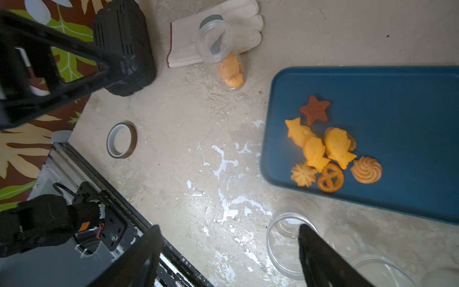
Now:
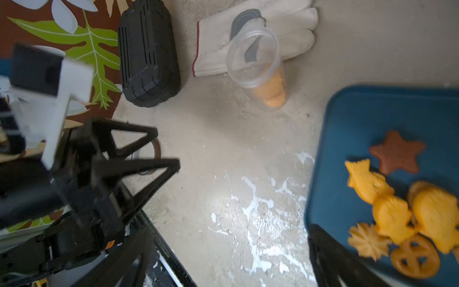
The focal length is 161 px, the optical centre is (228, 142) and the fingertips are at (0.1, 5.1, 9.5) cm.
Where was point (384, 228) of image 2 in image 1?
[310, 160]
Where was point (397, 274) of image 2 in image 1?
[322, 192]
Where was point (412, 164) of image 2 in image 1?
[324, 115]
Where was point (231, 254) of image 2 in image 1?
[205, 212]
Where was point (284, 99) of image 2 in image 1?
[242, 81]
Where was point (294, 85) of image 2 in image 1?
[249, 71]
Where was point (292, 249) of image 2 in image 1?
[253, 195]
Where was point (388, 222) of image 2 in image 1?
[312, 154]
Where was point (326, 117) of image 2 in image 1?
[271, 91]
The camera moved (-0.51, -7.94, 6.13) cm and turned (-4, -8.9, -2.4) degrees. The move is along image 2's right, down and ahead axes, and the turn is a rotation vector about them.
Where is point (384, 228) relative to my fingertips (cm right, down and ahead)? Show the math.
Same point in image 1: (310, 160)
Lens distortion: small
Without the rotation = (310, 160) rotated by (4, 8.9, 2.4) degrees = (343, 154)
Shift in y = 154 - 228 = -74 px
Pixels from centre = 154 - 142 = 12 px
Depth = (focal length × move down - pixels from centre × move ahead) / shift = (161 × (-7.94) - 12 × 6.13) / (-74) = (-1278.34 - 73.56) / (-74) = -1351.9 / (-74) = 18.3 cm
Right of the camera ≈ 17.8 cm
Down from the camera ≈ 9.0 cm
Offset = (right, down, depth) - fingertips = (17.8, 9.0, 18.3) - (0.1, 5.1, 9.5) = (17.7, 3.9, 8.8) cm
Between the fingers? no
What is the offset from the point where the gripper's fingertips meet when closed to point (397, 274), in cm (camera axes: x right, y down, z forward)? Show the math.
Same point in image 1: (322, 192)
Lens distortion: small
Without the rotation = (322, 192) rotated by (4, 8.9, 2.4) degrees = (354, 189)
Shift in y = 189 - 274 = -85 px
Pixels from centre = 189 - 142 = 47 px
Depth = (focal length × move down - pixels from centre × move ahead) / shift = (161 × (-7.94) - 47 × 6.13) / (-85) = (-1278.34 - 288.11) / (-85) = -1566.45 / (-85) = 18.4 cm
Right of the camera ≈ 19.4 cm
Down from the camera ≈ 14.1 cm
Offset = (right, down, depth) - fingertips = (19.4, 14.1, 18.4) - (0.1, 5.1, 9.5) = (19.3, 9.0, 8.9) cm
Between the fingers? no
